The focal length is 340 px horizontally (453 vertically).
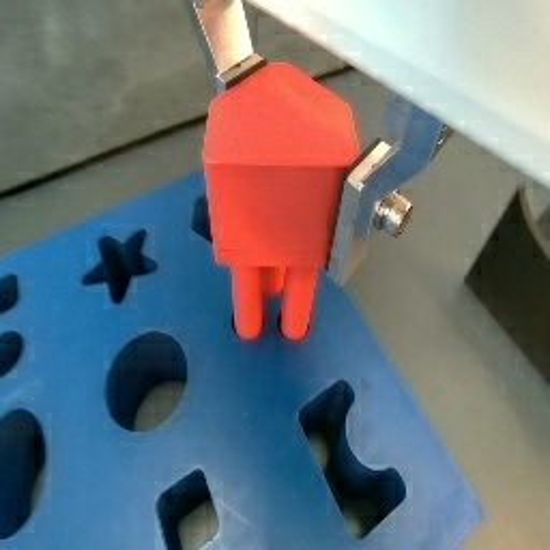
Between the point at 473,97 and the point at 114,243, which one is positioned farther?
the point at 114,243

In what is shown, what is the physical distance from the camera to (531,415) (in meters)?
0.224

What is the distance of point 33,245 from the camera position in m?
0.221

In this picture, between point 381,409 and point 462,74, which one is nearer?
point 462,74

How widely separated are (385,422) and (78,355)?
167mm

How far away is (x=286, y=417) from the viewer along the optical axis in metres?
0.171

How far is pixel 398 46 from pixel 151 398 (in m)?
0.210

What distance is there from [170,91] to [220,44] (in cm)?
24.9

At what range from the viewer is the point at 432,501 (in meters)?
0.153

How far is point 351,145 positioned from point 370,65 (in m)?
0.042

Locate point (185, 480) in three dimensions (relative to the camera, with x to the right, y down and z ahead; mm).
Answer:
(-40, 73, 160)

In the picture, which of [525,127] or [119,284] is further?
[119,284]

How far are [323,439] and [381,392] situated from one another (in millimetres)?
54

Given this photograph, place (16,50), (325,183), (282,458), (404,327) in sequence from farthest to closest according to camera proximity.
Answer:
1. (16,50)
2. (404,327)
3. (282,458)
4. (325,183)

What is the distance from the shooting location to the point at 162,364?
0.704ft

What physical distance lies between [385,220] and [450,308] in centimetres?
18.3

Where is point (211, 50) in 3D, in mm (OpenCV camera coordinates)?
(-22, -66, 129)

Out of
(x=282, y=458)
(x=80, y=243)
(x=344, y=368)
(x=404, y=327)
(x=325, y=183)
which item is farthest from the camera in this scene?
(x=404, y=327)

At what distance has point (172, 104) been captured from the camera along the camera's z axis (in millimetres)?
354

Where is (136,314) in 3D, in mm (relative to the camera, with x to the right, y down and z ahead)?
(-78, 16, 197)

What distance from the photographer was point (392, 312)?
0.855 ft

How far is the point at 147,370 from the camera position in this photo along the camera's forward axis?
0.213 meters

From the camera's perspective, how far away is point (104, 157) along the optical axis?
1.114 feet
